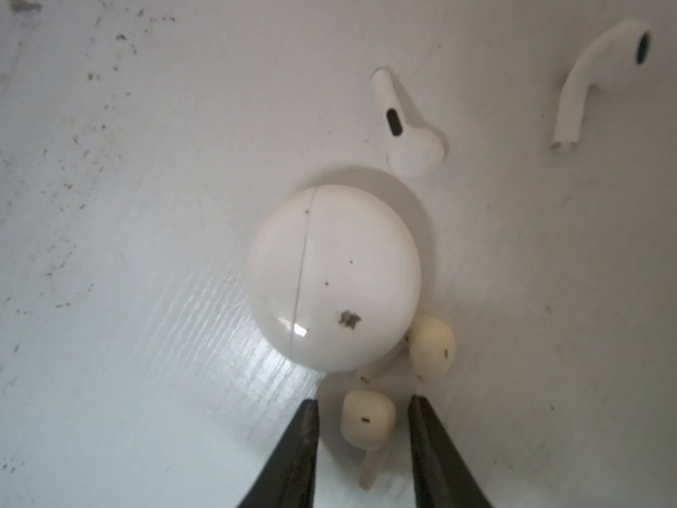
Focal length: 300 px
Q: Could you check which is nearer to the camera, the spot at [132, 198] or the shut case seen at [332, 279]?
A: The shut case seen at [332, 279].
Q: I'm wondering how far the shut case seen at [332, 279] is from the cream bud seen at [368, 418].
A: About 0.046 m.
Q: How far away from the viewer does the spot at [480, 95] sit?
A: About 0.086 m.
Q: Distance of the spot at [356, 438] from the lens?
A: About 0.095 m.
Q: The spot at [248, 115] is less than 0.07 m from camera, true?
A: No.
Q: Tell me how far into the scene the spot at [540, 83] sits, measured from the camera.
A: About 0.084 m.
